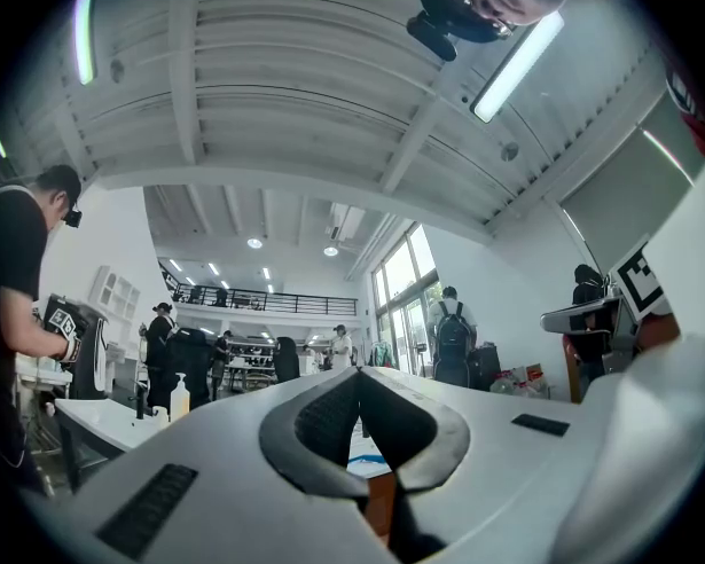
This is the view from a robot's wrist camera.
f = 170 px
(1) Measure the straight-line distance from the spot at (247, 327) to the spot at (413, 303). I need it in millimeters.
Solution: roughly 6432 mm
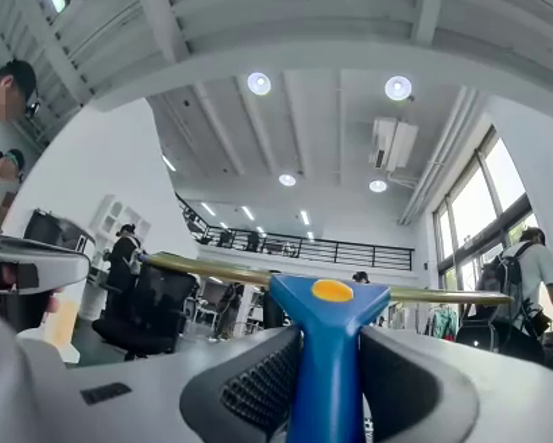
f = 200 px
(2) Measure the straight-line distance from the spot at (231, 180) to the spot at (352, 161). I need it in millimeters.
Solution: roughly 5013 mm
